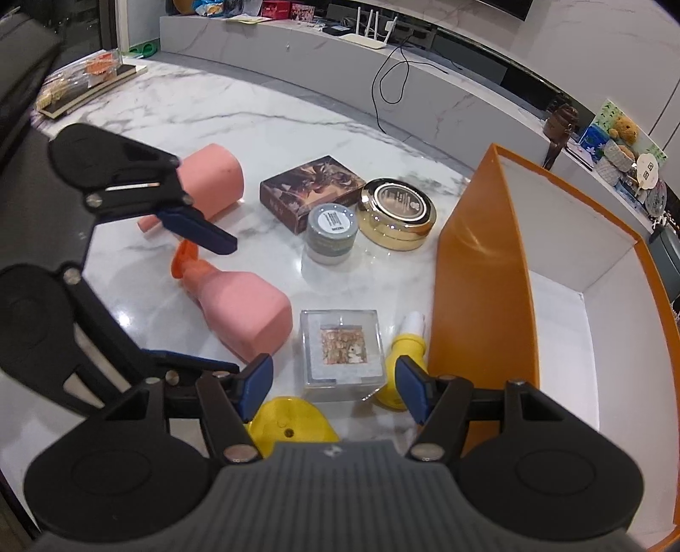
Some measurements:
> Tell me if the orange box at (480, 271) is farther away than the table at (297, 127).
no
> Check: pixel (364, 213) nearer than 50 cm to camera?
yes
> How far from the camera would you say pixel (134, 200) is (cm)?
13.9
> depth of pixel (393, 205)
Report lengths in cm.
28.3
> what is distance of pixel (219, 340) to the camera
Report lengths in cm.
21.3
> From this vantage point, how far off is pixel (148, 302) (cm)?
21.7
